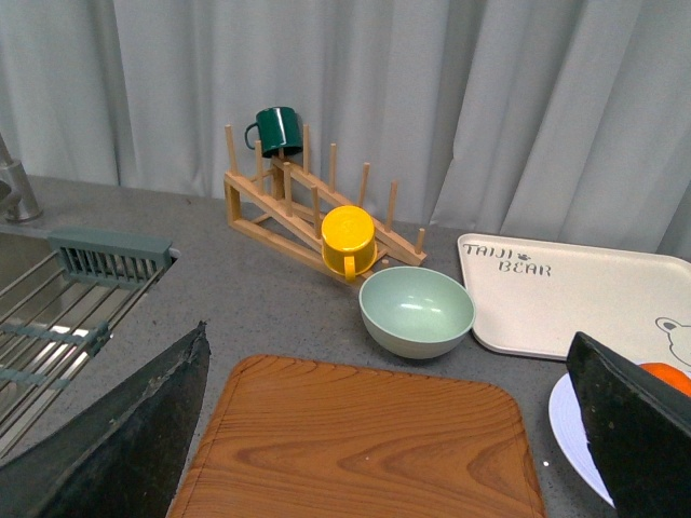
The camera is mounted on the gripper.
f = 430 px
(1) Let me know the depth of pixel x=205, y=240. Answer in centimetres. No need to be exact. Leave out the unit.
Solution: 70
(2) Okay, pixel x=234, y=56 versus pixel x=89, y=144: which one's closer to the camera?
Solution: pixel x=234, y=56
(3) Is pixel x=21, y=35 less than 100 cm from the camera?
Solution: yes
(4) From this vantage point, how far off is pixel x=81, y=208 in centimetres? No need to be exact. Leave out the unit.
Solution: 76
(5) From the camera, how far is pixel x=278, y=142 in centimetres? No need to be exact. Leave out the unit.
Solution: 69
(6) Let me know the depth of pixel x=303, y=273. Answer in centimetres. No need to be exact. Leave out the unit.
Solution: 63
